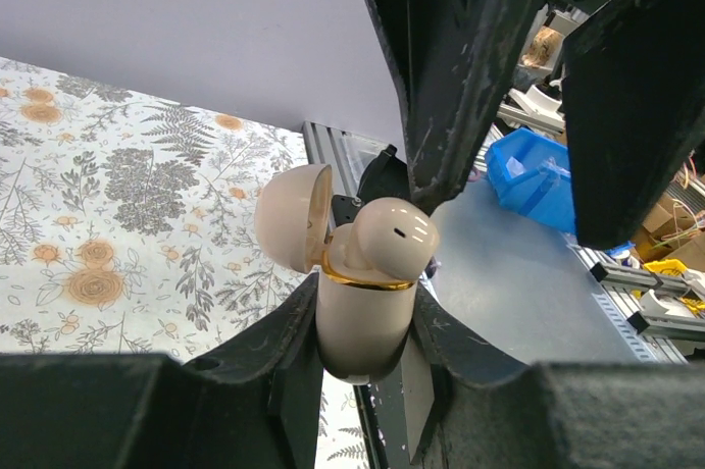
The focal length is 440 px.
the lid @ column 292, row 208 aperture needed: 0.016 m
